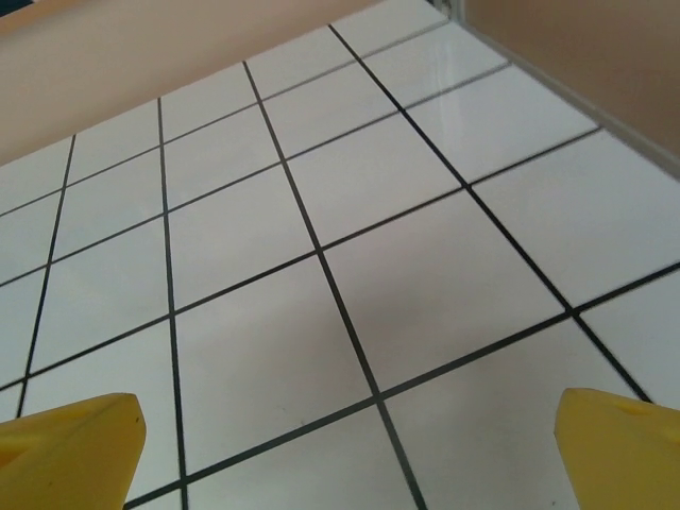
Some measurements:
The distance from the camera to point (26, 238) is 0.354 m.
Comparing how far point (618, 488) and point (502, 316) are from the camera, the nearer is point (618, 488).
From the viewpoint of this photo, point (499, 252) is 0.227 m away.
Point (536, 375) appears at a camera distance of 0.184 m.
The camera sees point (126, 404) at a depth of 0.088 m.
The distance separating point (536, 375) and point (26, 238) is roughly 0.399 m.
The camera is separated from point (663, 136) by 0.267 m.
